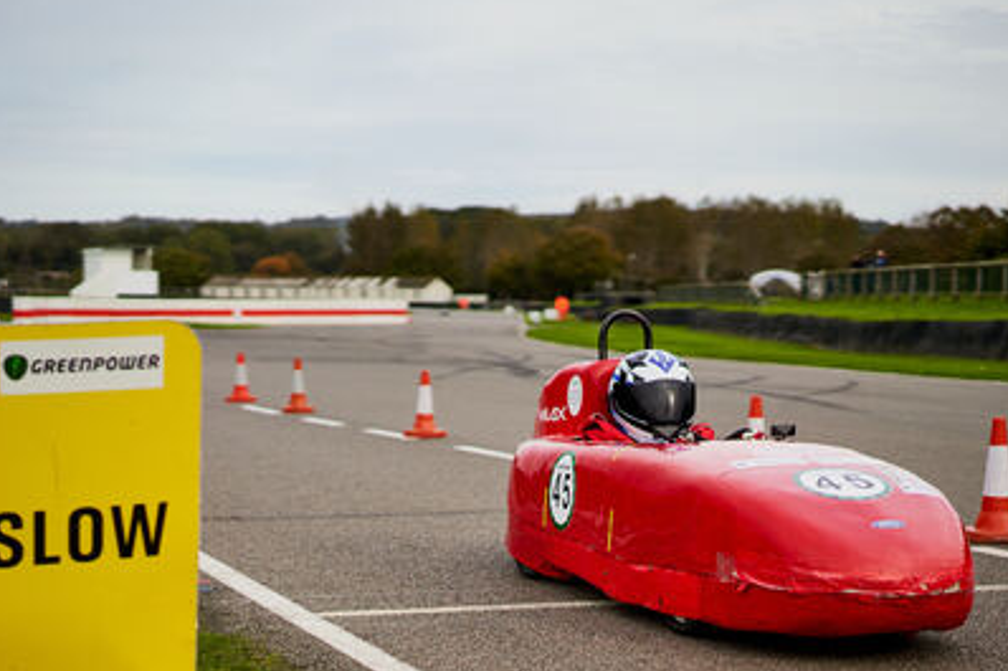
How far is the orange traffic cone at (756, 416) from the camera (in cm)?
1087.1
